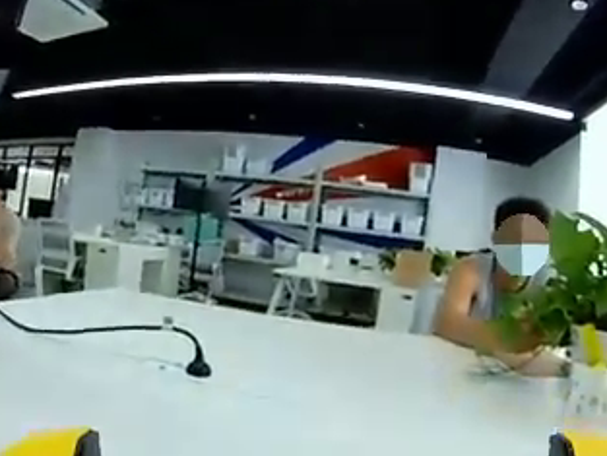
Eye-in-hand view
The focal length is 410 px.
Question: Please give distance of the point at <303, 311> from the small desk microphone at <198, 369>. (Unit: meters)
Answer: Somewhere around 3.389 meters.

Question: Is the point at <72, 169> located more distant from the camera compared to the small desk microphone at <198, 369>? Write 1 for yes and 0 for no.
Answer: 1

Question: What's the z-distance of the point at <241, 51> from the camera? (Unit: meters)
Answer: That's 3.686 meters.

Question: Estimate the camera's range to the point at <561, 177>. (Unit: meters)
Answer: 3.979 meters.

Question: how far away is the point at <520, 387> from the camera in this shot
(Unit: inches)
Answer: The camera is 24.4 inches from the point at <520, 387>.

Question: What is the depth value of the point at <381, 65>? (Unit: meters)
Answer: I'd say 3.677 meters.

